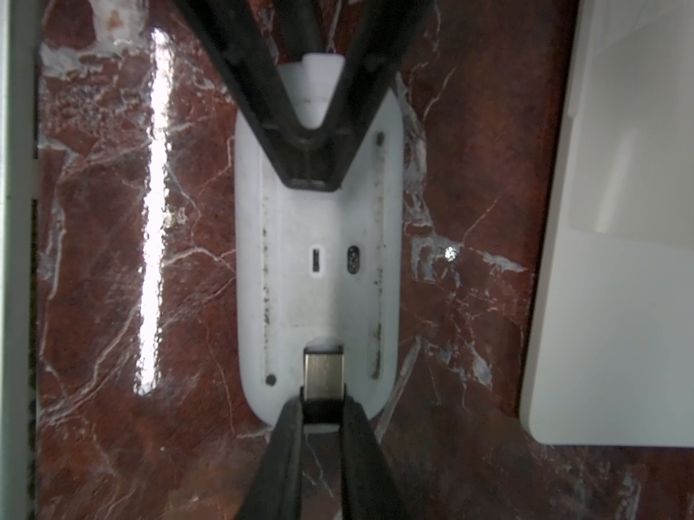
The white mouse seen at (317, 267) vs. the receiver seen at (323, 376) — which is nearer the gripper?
That would be the receiver.
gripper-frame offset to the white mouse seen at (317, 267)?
Shift 0.002 m to the left, 0.040 m up and 0.017 m forward.
